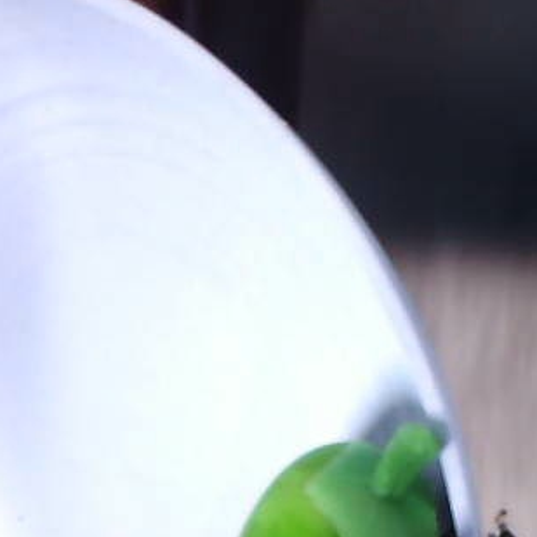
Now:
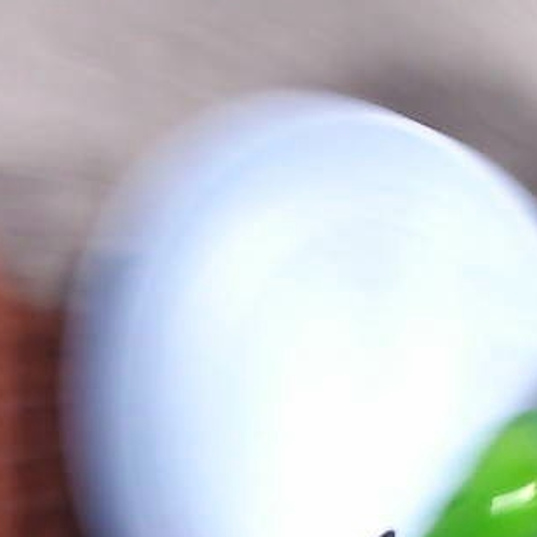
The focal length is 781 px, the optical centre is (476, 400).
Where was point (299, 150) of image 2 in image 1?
out of view
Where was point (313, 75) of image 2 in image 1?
out of view
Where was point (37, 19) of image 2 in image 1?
out of view
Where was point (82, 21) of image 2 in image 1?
out of view
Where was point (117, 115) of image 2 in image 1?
out of view
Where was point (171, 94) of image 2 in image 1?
out of view
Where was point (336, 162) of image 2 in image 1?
out of view
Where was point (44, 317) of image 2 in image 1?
out of view
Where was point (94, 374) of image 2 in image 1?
out of view
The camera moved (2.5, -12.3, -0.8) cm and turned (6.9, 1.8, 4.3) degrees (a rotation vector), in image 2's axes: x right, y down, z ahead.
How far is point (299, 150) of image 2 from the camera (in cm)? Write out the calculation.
Match in image 1: out of view, so can't triangulate
Estimated depth ≈ 23.5 cm
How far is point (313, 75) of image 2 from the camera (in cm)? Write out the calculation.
Match in image 1: out of view, so can't triangulate
Estimated depth ≈ 26.3 cm
